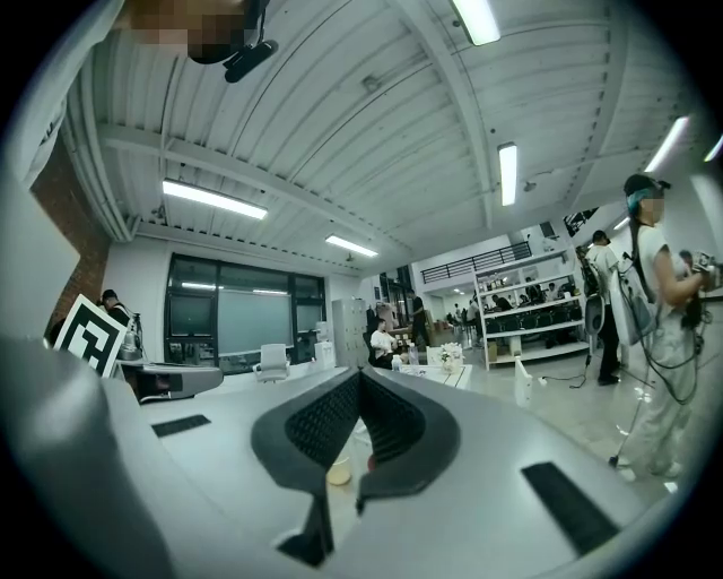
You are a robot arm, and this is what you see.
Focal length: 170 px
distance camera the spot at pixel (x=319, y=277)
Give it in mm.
4764mm.

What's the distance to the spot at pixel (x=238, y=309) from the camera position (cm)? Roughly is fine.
297cm.

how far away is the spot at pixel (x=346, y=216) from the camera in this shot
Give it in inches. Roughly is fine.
98in.

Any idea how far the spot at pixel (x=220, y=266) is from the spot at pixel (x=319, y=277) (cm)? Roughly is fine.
251cm.

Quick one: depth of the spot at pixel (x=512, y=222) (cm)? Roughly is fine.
280cm.

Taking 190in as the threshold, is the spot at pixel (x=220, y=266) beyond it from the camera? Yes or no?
No.

